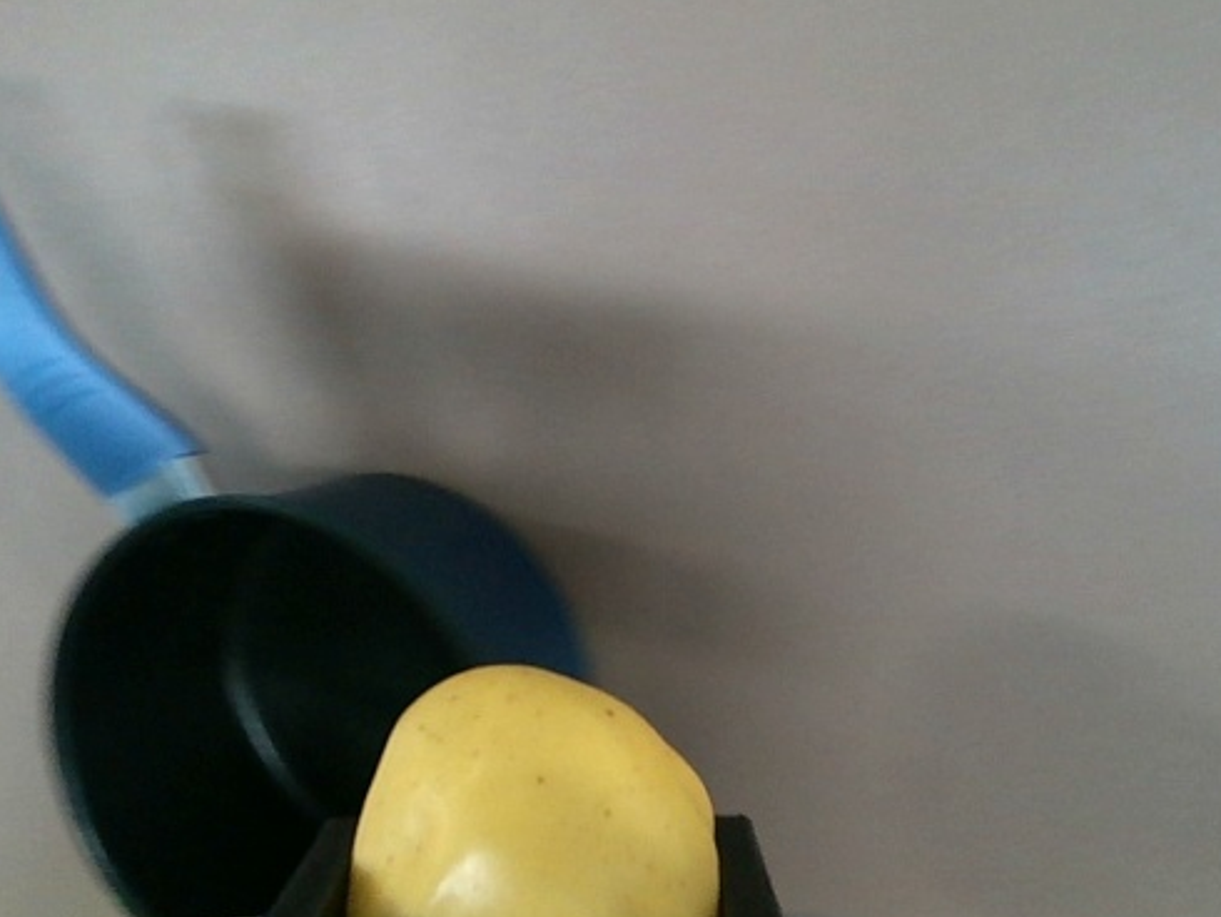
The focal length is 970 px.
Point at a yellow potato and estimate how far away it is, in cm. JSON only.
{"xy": [532, 905], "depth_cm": 11.9}
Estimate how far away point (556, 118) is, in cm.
30.2
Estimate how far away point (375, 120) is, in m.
0.322
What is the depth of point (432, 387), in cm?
33.5
